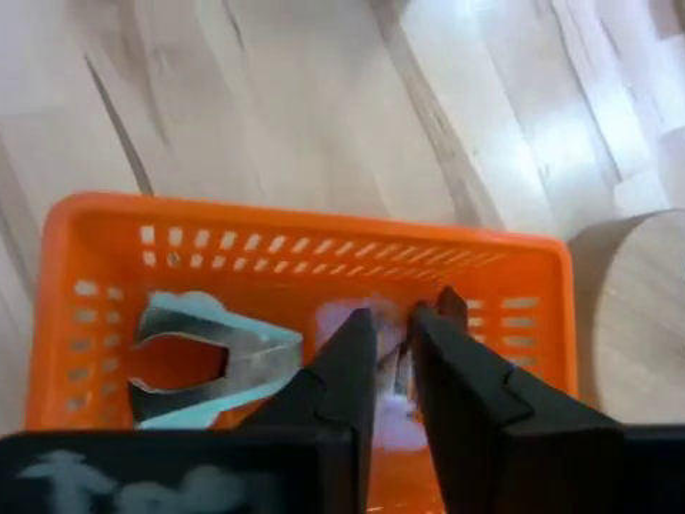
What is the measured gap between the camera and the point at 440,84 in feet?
0.716

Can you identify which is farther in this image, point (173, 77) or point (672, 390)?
point (672, 390)

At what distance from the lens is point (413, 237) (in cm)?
13.7

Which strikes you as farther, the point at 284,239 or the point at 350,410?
the point at 284,239

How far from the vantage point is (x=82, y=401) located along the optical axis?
0.120 meters

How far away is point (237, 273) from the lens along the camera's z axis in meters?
0.157

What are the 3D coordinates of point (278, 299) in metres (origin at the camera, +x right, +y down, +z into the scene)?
(-0.023, 0.016, 0.174)

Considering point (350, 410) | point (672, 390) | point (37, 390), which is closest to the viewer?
point (350, 410)

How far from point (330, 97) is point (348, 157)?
27 mm

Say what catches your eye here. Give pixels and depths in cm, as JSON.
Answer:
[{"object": "pale staple remover", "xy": [256, 367], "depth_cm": 15.4}]

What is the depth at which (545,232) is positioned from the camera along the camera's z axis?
23.2cm

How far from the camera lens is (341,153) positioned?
19.7 centimetres

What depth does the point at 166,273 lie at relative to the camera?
0.148 m

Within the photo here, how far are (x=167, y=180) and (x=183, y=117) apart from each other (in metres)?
0.025

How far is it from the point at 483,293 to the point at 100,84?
0.525ft

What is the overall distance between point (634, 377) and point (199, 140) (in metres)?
0.212

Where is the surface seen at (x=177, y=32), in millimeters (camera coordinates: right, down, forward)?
(-63, -86, 178)

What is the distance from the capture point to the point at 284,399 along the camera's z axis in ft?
0.215
